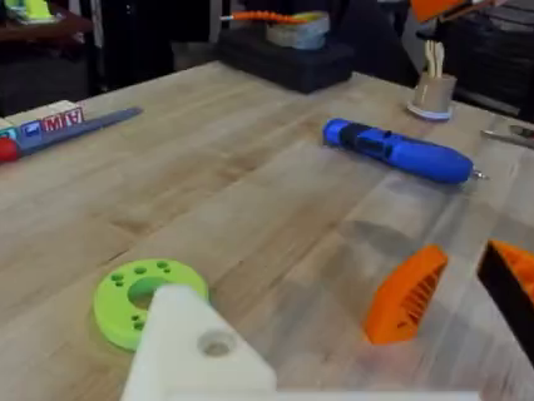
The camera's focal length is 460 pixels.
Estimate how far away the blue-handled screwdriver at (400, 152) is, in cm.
64.5
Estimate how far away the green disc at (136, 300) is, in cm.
36.5
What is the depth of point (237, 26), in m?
0.917
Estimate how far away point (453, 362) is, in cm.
36.7
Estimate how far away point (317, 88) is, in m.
0.850
